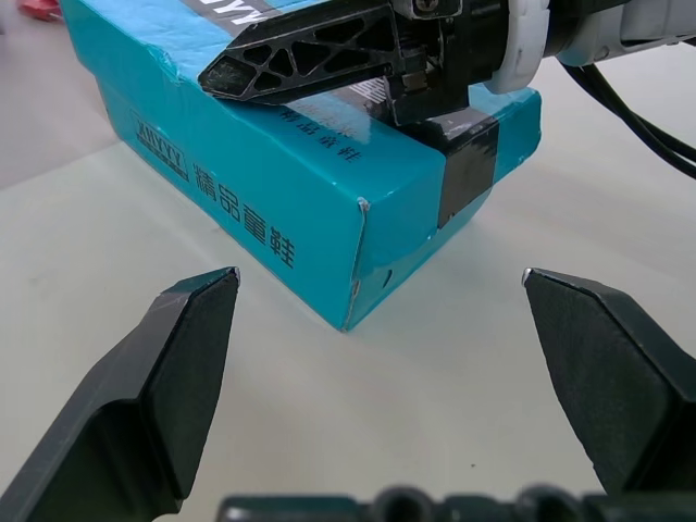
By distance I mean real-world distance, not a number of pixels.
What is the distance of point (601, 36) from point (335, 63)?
3.70 inches

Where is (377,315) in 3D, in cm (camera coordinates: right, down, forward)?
(1.5, 2.8, 22.4)

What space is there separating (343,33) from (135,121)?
0.164 m

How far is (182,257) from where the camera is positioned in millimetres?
229

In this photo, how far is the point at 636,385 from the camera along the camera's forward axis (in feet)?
0.216

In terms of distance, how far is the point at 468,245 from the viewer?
26.9cm

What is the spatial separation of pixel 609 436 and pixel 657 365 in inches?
0.69

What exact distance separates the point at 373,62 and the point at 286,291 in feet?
0.397

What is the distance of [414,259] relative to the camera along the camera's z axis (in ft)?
0.744

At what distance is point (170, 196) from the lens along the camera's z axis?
0.846 feet

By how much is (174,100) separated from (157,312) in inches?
6.12

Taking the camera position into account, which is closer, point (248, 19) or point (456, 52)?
point (456, 52)

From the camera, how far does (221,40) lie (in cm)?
20.4

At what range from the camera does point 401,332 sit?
0.219m

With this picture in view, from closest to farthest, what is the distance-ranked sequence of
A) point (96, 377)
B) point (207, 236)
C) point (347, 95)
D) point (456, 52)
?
point (96, 377), point (456, 52), point (347, 95), point (207, 236)

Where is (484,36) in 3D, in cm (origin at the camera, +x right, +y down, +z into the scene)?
(4.4, -7.3, 13.7)

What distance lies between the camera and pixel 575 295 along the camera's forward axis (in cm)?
8.2

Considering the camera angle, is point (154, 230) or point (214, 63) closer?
point (214, 63)

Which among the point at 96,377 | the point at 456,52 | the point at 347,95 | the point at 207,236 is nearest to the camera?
the point at 96,377

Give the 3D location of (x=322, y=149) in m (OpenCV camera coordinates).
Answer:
(-0.010, -0.042, 0.161)

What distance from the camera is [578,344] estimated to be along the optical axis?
0.081 meters

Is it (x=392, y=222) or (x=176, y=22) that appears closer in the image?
(x=392, y=222)
